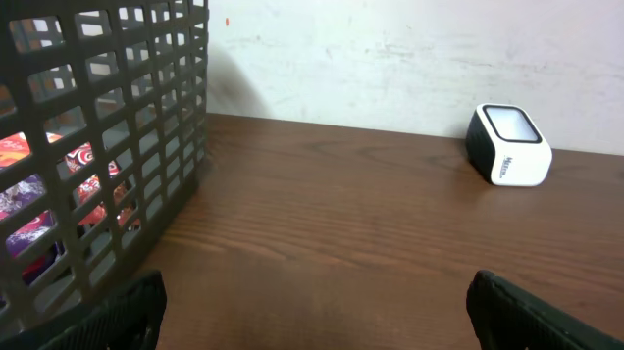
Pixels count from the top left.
Find how much deeper the spot at pixel (249, 216) is than the spot at pixel (169, 95) in this image. Answer in m. Just the number. -> 0.090
What is the Euclidean distance between the spot at pixel (249, 216) and the spot at pixel (169, 95), in m? Just the number. -> 0.160
Depth reading at the spot at pixel (558, 167), in m? Just the number. -> 0.541
Tell me how far it is between the spot at pixel (558, 167) and the spot at pixel (329, 100). Answer in m. Just the number. -> 0.415
For this image, is the spot at pixel (329, 100) less than 0.39 m away from the camera? Yes or no? -> no
Compute the depth of the spot at pixel (77, 63) in camera coordinates. Answer in m. Just the number. -> 0.169
Tell me the distance from the viewpoint to the spot at pixel (399, 157). Answer in m. Just the number. -> 0.527
